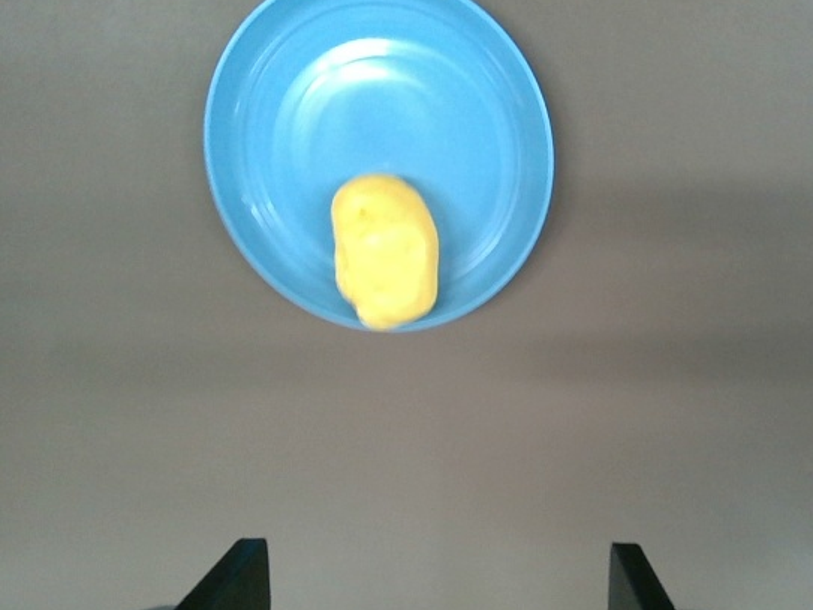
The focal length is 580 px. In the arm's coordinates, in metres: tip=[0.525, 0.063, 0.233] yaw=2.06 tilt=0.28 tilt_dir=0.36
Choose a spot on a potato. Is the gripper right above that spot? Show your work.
Potato: pixel (385, 251)
Going straight down, the gripper lands at: (473, 307)
Offset right in the picture: about -0.047 m
Offset up in the picture: about 0.043 m
Picture right, in the arm's axes = (cos(yaw), sin(yaw)) = (cos(2.06), sin(2.06)) = (-0.470, 0.883)
Picture up, in the arm's axes = (-sin(yaw), cos(yaw)) = (-0.883, -0.470)
Move = offset right * picture right + offset up * picture up = -0.047 * (-0.470, 0.883) + 0.043 * (-0.883, -0.470) = (-0.016, -0.062) m
Goal = tip + move = (0.525, 0.063) + (-0.016, -0.062) = (0.509, 0.001) m
Length of the move = sqrt((-0.016)^2 + (-0.062)^2) = 0.064 m
Lined up (within 0.02 m)? 0.064 >= 0.02, so no
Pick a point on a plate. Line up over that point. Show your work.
Plate: pixel (451, 102)
Going straight down, the gripper lands at: (473, 307)
Offset right in the picture: about -0.012 m
Offset up in the picture: about 0.118 m
Picture right, in the arm's axes = (cos(yaw), sin(yaw)) = (cos(2.06), sin(2.06)) = (-0.470, 0.883)
Picture up, in the arm's axes = (-sin(yaw), cos(yaw)) = (-0.883, -0.470)
Move = offset right * picture right + offset up * picture up = -0.012 * (-0.470, 0.883) + 0.118 * (-0.883, -0.470) = (-0.099, -0.066) m
Goal = tip + move = (0.525, 0.063) + (-0.099, -0.066) = (0.426, -0.003) m
Length of the move = sqrt((-0.099)^2 + (-0.066)^2) = 0.119 m
Lined up before the move (within 0.02 m)? 0.119 >= 0.02, so no
